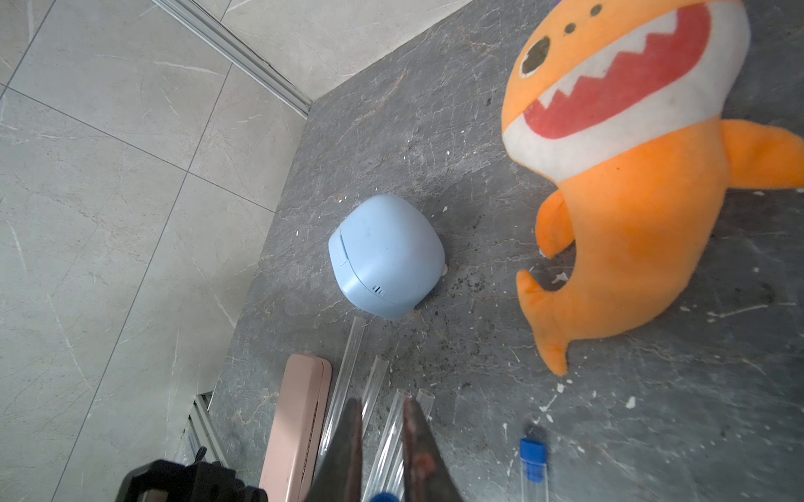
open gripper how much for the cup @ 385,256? 96 millimeters
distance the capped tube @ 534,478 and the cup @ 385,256 171 millimeters
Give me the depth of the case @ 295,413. 337 millimeters
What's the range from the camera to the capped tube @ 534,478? 182 millimeters
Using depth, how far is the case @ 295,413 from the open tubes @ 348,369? 79 millimeters
